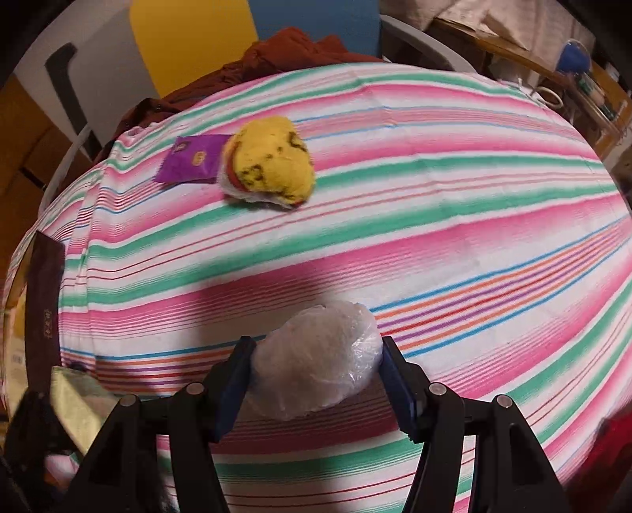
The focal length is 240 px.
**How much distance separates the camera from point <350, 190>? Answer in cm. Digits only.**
15.3

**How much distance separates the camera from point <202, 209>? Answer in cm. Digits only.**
16.5

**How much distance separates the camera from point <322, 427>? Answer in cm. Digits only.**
10.9

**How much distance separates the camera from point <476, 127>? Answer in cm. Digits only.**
16.2

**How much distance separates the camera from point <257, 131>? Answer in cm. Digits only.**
11.5

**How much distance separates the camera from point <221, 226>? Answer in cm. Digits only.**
15.7

